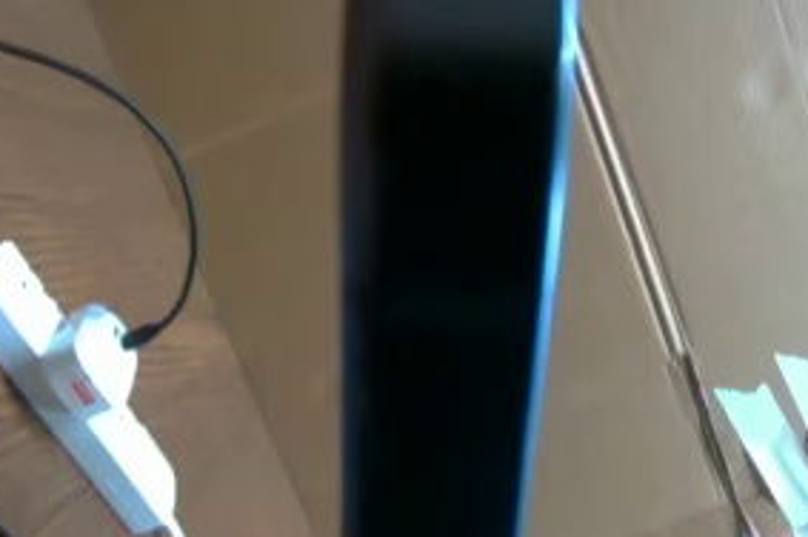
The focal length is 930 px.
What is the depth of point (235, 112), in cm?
95.3
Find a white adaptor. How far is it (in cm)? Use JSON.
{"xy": [67, 361], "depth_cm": 51.8}
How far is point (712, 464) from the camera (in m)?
0.980
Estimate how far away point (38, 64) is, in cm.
75.7
